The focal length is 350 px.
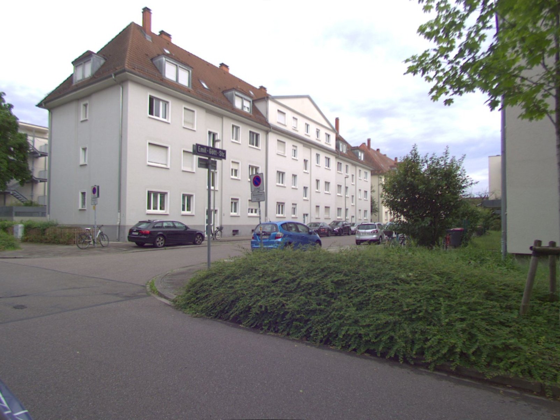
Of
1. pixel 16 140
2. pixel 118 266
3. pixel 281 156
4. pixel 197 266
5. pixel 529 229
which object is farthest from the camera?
pixel 281 156

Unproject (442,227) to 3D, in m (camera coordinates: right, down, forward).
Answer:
(6.24, 0.65, 13.60)

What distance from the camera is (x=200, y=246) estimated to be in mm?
20893

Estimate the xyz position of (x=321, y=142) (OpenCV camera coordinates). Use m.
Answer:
(5.21, -8.13, 43.61)

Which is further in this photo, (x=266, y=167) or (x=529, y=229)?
(x=266, y=167)

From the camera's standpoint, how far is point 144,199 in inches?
873

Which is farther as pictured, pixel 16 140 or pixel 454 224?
pixel 16 140

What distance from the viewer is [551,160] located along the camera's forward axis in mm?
9775

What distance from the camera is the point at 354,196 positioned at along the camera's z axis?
5349cm

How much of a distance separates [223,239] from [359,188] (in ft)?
105

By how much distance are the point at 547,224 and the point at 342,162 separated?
1588 inches

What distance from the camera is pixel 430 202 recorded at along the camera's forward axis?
1319 cm

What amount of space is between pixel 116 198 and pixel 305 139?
935 inches

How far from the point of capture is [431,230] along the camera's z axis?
13.4 m

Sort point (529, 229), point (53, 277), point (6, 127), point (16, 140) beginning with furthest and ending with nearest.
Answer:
point (16, 140) > point (6, 127) > point (529, 229) > point (53, 277)

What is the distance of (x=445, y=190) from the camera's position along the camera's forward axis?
42.0 ft

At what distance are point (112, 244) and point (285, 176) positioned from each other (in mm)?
19776

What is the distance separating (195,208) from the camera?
25921 millimetres

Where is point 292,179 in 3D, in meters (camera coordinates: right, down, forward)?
(1.36, -3.18, 37.87)

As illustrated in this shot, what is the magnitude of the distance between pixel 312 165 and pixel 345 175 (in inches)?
410

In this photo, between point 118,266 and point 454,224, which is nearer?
point 118,266

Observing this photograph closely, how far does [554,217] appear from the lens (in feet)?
31.8

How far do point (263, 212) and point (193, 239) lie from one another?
13.6 metres
